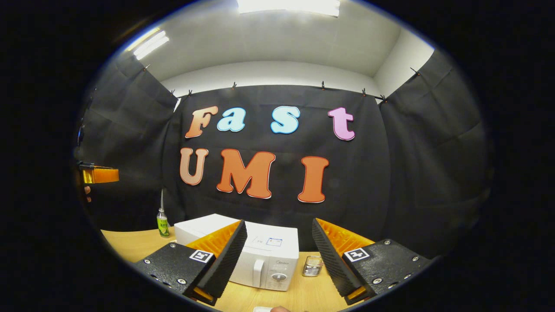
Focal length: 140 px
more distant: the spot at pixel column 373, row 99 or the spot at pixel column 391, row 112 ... spot at pixel column 373, row 99
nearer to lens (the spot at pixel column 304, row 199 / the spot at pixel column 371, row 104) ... spot at pixel column 304, row 199
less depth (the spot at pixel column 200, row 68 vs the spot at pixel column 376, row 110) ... spot at pixel column 376, row 110
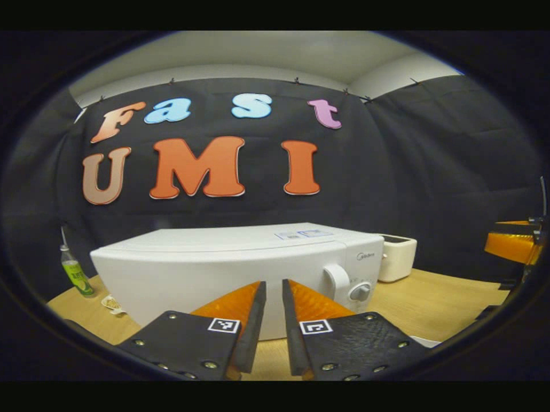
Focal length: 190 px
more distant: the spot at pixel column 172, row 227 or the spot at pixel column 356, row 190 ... spot at pixel column 356, row 190
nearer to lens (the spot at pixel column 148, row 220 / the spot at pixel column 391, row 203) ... spot at pixel column 148, row 220
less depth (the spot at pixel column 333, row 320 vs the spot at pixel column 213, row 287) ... spot at pixel column 333, row 320
